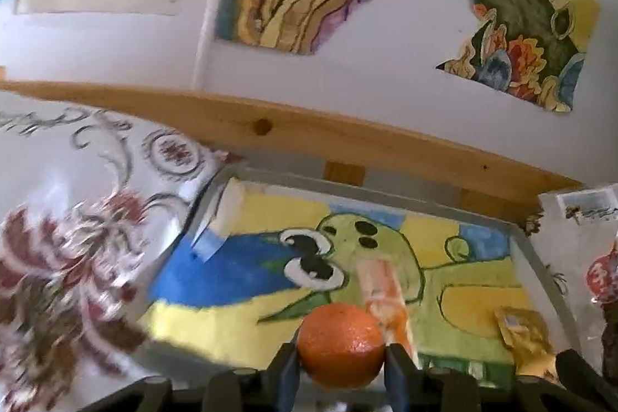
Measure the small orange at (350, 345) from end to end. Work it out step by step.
Actual size ≈ 3.0 cm
Edge pixels: (296, 345), (384, 345)
Apparent size = 384 − 296 = 88 px
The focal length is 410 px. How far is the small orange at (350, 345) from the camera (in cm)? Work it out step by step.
Distance = focal length × actual size / apparent size = 410 × 3.0 / 88 = 14.0 cm
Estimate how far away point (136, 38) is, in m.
0.418
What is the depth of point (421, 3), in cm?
45.4
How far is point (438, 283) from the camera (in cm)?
39.8
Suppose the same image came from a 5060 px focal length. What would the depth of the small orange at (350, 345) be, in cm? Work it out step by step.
Distance = focal length × actual size / apparent size = 5060 × 3.0 / 88 = 172.5 cm
